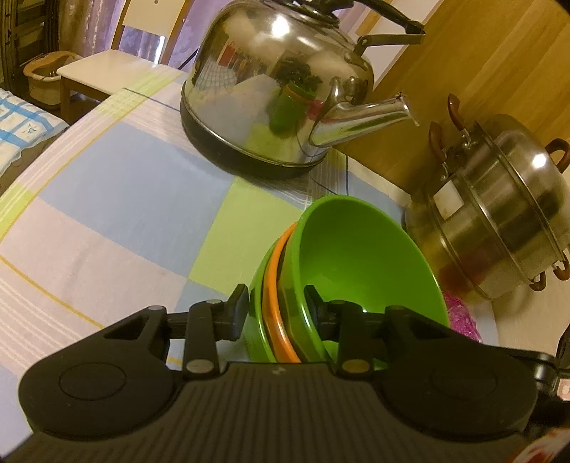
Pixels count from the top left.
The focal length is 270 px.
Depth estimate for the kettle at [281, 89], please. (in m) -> 0.242 m.
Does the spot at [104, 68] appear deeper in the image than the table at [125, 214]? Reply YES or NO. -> YES.
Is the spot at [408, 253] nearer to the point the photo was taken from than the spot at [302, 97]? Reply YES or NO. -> YES.
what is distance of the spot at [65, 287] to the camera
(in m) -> Roughly 0.158 m from the viewpoint.
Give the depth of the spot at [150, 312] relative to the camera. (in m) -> It's about 0.087 m away.
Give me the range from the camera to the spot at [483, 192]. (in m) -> The camera is 0.278 m from the spot at [483, 192].
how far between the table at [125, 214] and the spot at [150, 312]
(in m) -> It's about 0.171 m.
